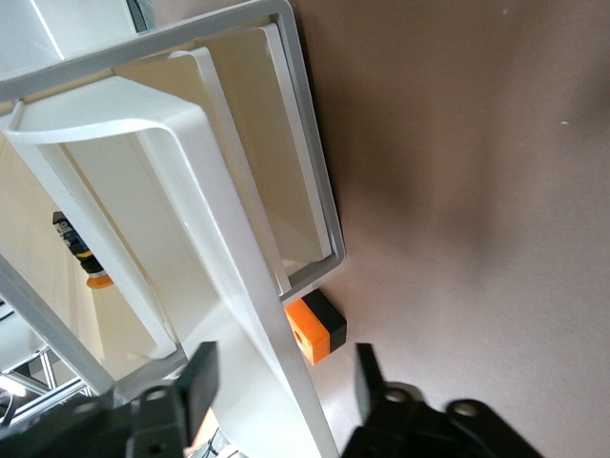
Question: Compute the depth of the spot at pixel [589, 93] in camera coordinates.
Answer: Around 157 mm

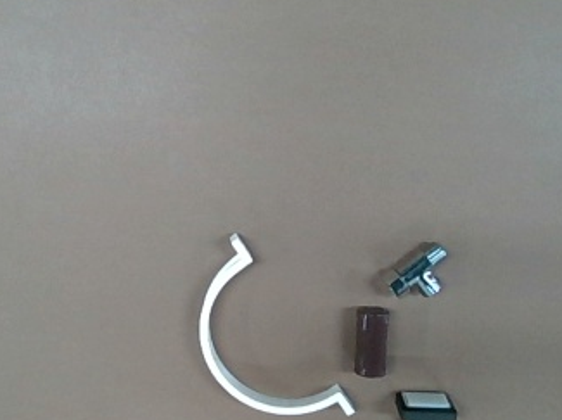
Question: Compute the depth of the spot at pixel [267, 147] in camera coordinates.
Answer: Around 617 mm

